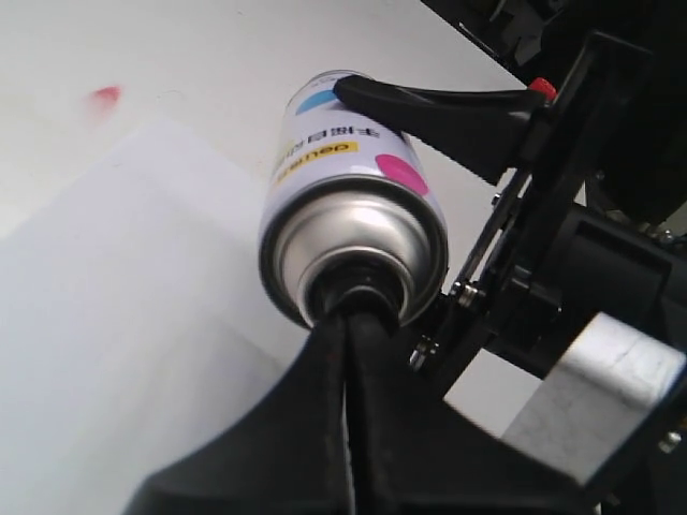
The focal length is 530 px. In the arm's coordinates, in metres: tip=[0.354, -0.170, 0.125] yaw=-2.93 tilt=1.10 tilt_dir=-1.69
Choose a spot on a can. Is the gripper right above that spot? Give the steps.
Can: at (351, 199)
Where the gripper would land: (152, 491)
Error right in the image ≈ -0.002 m
Error up in the image ≈ 0.047 m
Image right, in the arm's axes = (cos(yaw), sin(yaw)) = (cos(-2.93), sin(-2.93)) = (-0.978, -0.210)
Image up, in the arm's axes = (-sin(yaw), cos(yaw)) = (0.210, -0.978)
Move = error right * image right + error up * image up = -0.002 * (-0.978, -0.210) + 0.047 * (0.210, -0.978) = (0.012, -0.046) m
Target = tip + move = (0.354, -0.170) + (0.012, -0.046) = (0.366, -0.216) m
Length of the move = sqrt(0.012^2 + (-0.046)^2) = 0.048 m
Lined up (within 0.02 m)? 0.048 >= 0.02, so no
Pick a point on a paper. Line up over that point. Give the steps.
Paper: at (144, 337)
Where the gripper would land: (152, 491)
Error right in the image ≈ -0.017 m
Error up in the image ≈ 0.066 m
Image right, in the arm's axes = (cos(yaw), sin(yaw)) = (cos(-2.93), sin(-2.93)) = (-0.978, -0.210)
Image up, in the arm's axes = (-sin(yaw), cos(yaw)) = (0.210, -0.978)
Move = error right * image right + error up * image up = -0.017 * (-0.978, -0.210) + 0.066 * (0.210, -0.978) = (0.030, -0.061) m
Target = tip + move = (0.354, -0.170) + (0.030, -0.061) = (0.384, -0.231) m
Length of the move = sqrt(0.030^2 + (-0.061)^2) = 0.068 m
Lined up already (within 0.02 m)? 0.068 >= 0.02, so no
